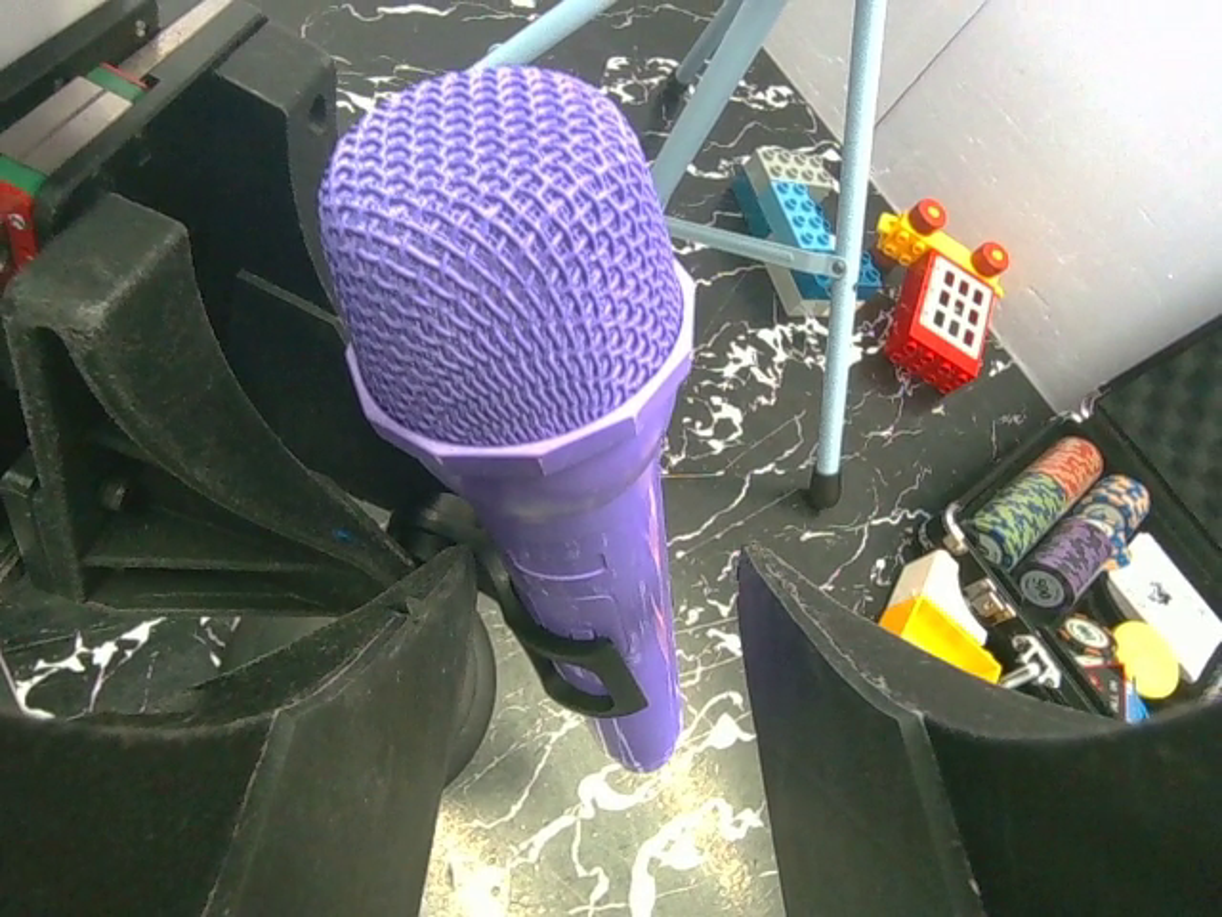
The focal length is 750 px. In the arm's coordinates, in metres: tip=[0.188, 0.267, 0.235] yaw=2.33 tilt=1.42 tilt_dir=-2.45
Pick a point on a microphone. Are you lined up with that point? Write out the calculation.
Microphone: pixel (516, 297)
Going straight down, the gripper lands at: (604, 565)
Gap right in the image ≈ -0.037 m
Gap up in the image ≈ -0.002 m
Image right, in the arm's axes = (cos(yaw), sin(yaw)) = (cos(2.33), sin(2.33)) = (-0.688, 0.725)
Image up, in the arm's axes = (-sin(yaw), cos(yaw)) = (-0.725, -0.688)
Move = gap right × image right + gap up × image up = -0.037 × (-0.688, 0.725) + (-0.002) × (-0.725, -0.688) = (0.027, -0.025) m
Goal = tip + move = (0.188, 0.267) + (0.027, -0.025) = (0.215, 0.242) m
Length of the move = √(0.027² + (-0.025)²) = 0.037 m
Lined up (within 0.02 m)? 0.037 ≥ 0.02, so no
